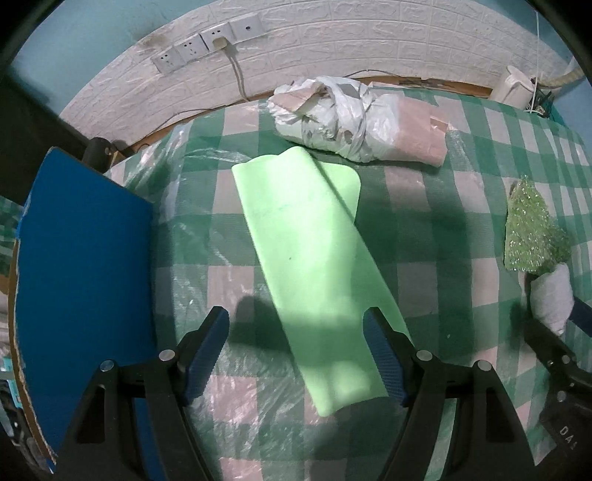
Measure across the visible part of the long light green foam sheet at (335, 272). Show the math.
Real size ~ 6.6 cm
Edge pixels: (270, 293), (373, 260)
Size in pixels = sqrt((373 - 270)**2 + (293 - 260)**2) = 108 px
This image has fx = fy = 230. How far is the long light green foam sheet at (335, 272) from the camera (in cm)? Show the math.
Depth = focal length * real size / size in pixels = 230 * 6.6 / 108 = 14.1 cm
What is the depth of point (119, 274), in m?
0.123
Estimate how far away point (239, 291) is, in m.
0.135
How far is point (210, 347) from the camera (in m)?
0.085
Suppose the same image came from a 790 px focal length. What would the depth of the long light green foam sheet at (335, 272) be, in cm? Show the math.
Depth = focal length * real size / size in pixels = 790 * 6.6 / 108 = 48.3 cm
